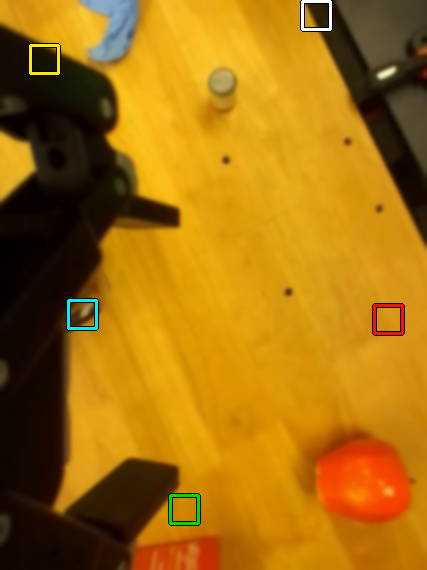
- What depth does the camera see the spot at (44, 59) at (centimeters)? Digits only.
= 8.5
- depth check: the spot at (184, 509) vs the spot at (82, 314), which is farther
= spot at (184, 509)
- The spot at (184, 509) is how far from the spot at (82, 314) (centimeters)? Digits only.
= 24.5
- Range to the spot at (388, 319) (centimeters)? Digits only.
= 47.2
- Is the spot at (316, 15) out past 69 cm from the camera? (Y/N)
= N
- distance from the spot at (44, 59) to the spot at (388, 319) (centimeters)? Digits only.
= 45.5
